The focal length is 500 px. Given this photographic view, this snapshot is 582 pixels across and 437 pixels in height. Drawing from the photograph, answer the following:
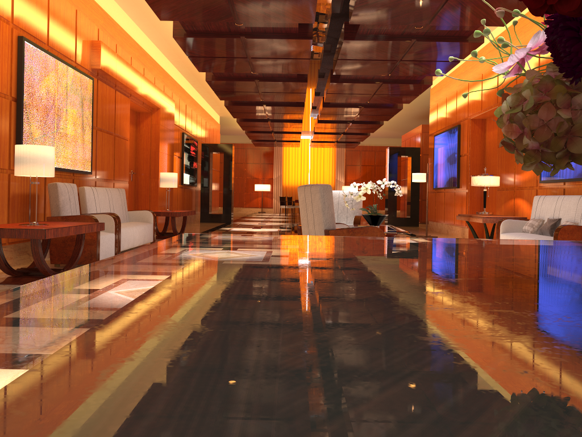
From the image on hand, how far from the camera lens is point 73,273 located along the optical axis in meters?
0.58

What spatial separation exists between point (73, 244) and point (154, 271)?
5.53 meters

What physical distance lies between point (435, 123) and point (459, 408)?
46.4 ft

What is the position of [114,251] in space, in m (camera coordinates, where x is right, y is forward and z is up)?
(-2.19, 6.26, -0.66)

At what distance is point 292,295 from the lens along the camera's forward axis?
0.48 m

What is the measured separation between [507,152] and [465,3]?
3.62 metres

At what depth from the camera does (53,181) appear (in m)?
6.51

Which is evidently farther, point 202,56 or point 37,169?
point 202,56

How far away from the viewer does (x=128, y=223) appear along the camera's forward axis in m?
7.67

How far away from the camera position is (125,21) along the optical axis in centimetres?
930

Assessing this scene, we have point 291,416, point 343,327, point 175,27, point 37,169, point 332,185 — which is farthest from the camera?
point 332,185

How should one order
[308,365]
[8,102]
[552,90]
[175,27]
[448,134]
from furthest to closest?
[448,134], [175,27], [8,102], [552,90], [308,365]

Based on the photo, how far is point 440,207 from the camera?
42.8ft

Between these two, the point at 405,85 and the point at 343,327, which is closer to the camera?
the point at 343,327

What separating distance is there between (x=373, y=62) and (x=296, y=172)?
60.3 feet

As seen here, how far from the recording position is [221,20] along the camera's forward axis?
6.99m

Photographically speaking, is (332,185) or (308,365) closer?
(308,365)

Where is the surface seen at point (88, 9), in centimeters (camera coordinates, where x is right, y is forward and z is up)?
(-304, 758, 283)

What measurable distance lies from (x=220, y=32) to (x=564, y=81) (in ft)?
25.4

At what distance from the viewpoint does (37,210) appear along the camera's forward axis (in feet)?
20.1

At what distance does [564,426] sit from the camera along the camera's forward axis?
0.21 m

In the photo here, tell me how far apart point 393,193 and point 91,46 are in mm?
10560

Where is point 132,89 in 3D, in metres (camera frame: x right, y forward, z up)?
(-2.87, 9.15, 1.97)
